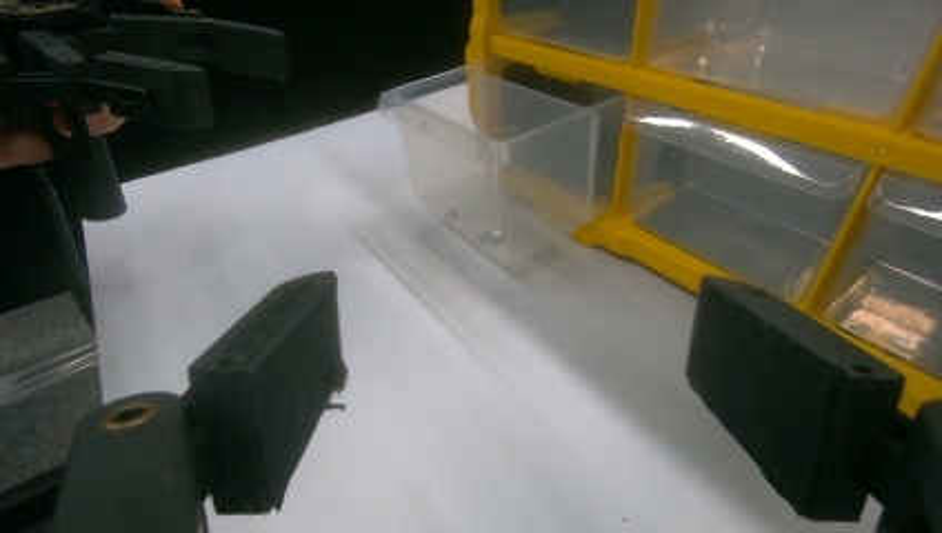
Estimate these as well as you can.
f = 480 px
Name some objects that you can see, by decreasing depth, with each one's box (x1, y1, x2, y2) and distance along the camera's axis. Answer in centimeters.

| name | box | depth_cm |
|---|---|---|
| clear plastic drawer | [380, 69, 624, 264] | 24.5 |
| clear plastic drawer | [627, 100, 866, 298] | 23.8 |
| yellow drawer cabinet | [382, 0, 942, 415] | 20.8 |
| clear plastic drawer | [826, 173, 942, 375] | 20.7 |
| clear plastic drawer | [649, 0, 942, 118] | 18.5 |

